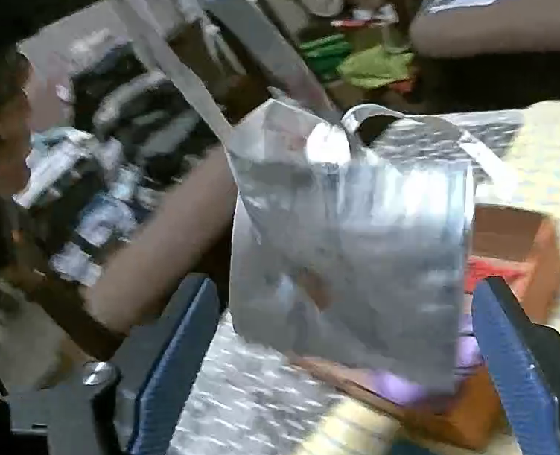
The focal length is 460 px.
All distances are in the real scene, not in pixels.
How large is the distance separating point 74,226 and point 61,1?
1.265 metres

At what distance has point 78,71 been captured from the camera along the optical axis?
57.34 inches

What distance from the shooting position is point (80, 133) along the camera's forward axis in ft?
4.409

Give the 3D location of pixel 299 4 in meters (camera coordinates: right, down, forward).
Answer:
(0.085, -1.185, 2.239)

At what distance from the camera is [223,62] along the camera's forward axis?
5.531 feet

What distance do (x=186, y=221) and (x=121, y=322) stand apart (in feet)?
1.148

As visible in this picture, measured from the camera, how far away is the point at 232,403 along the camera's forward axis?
2.276 feet

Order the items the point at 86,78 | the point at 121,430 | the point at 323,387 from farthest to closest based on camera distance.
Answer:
the point at 86,78, the point at 323,387, the point at 121,430

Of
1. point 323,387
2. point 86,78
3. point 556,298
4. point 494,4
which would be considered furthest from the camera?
point 86,78

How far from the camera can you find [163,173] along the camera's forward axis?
1463 millimetres

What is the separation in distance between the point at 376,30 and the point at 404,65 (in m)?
0.201

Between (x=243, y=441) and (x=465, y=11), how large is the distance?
1376 millimetres

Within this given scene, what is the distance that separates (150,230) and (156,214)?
6.8 centimetres

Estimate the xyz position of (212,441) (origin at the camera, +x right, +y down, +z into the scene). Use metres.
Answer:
(-0.111, 0.334, 0.652)

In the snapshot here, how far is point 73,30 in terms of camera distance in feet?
5.581

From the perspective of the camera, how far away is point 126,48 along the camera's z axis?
1496 millimetres

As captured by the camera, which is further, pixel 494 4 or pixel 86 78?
pixel 86 78

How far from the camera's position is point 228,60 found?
168.4cm

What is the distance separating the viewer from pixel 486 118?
0.838 meters

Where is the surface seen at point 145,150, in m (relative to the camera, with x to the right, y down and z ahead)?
(-0.453, -0.247, 1.472)

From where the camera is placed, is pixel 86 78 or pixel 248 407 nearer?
pixel 248 407

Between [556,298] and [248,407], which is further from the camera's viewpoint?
[248,407]

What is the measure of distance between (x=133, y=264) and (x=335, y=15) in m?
1.601
